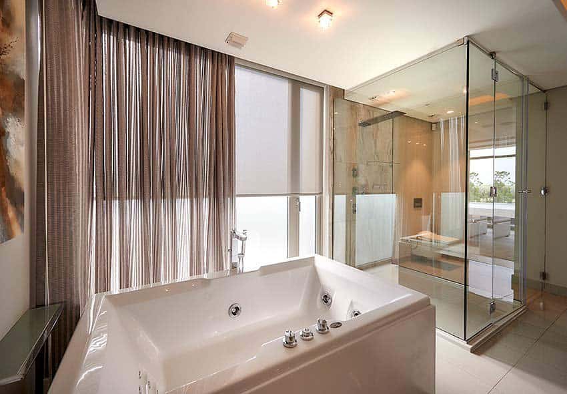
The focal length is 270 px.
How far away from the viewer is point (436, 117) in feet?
7.95

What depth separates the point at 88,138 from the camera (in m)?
1.93

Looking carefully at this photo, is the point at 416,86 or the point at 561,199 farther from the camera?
the point at 561,199

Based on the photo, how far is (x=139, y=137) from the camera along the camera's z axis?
2.11 m

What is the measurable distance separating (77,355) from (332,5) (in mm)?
2304

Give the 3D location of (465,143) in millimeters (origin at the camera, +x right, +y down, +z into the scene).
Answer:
(1522, -448, 2213)

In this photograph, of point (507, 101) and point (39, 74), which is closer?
point (39, 74)

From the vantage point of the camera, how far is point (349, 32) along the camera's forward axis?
2.05m

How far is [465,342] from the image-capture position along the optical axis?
2146mm

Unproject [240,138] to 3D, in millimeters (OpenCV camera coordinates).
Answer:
(-429, -582, 2645)

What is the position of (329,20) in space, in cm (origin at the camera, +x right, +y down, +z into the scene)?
(33, -124, 186)

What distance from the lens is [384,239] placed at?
9.75 ft

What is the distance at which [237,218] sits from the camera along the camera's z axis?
9.05 ft

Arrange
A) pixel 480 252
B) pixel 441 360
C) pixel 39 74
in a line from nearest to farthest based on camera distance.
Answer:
pixel 39 74 < pixel 441 360 < pixel 480 252

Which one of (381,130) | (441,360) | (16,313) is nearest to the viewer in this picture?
(16,313)

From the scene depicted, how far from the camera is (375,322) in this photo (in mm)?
1300

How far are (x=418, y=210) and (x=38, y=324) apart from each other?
9.23 ft

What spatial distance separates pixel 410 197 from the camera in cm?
267

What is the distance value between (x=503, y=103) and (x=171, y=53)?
312cm

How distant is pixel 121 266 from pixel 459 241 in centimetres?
276

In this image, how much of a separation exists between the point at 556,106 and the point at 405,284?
2863 millimetres

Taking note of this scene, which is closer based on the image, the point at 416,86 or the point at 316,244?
the point at 416,86

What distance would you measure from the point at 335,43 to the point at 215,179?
1570 mm
